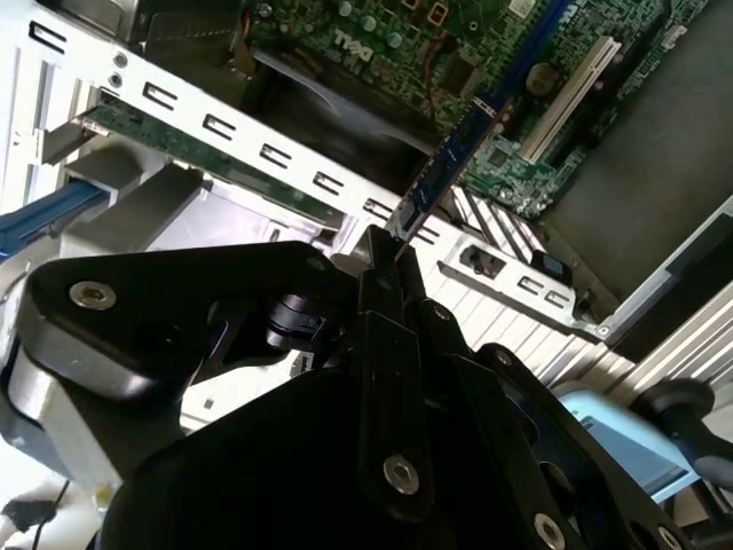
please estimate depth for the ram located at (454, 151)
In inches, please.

5.5 in

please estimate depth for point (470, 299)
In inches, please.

15.8 in

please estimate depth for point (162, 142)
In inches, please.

10.3 in

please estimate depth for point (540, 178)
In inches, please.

13.1 in

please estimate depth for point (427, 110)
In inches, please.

12.3 in

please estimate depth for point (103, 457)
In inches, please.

2.4 in

